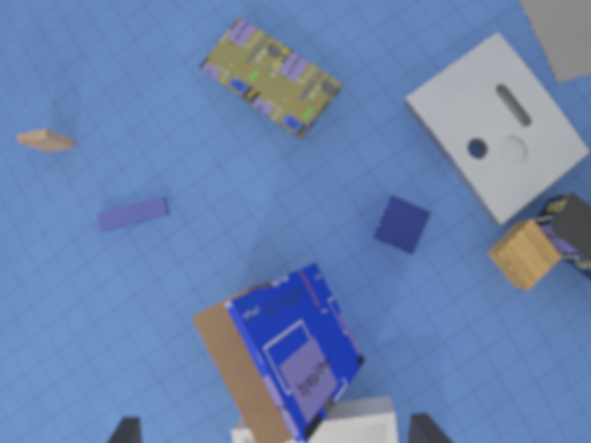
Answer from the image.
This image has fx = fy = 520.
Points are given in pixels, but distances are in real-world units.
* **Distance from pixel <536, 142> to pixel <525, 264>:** 96 millimetres
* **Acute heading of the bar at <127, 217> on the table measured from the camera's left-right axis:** 11°
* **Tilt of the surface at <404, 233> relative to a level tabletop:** 1°
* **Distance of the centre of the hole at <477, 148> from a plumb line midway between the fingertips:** 187 millimetres
